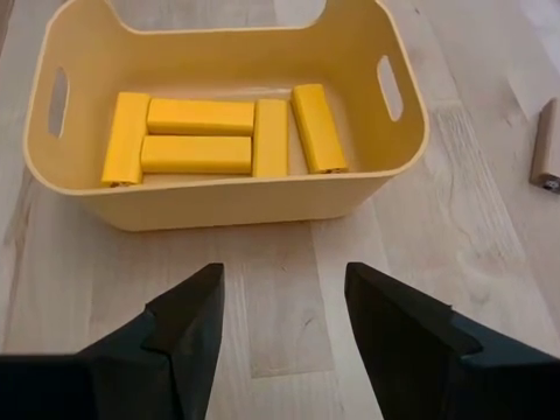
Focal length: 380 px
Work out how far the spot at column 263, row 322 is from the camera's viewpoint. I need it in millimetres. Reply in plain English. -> It's roughly 221 mm from the lens.
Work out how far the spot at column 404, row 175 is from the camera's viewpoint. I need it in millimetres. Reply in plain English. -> It's roughly 276 mm from the lens.
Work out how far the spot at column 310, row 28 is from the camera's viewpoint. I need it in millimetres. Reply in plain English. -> It's roughly 259 mm from the lens.
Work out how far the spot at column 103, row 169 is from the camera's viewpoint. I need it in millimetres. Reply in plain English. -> It's roughly 240 mm from the lens.
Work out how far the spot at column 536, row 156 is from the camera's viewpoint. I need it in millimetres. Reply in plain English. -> It's roughly 289 mm from the lens.
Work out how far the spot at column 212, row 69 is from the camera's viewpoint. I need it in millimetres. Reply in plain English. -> It's roughly 276 mm from the lens.
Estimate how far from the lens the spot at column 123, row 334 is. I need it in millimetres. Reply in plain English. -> About 61 mm from the camera.
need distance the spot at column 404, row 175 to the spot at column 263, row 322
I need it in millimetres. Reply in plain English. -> approx 145 mm
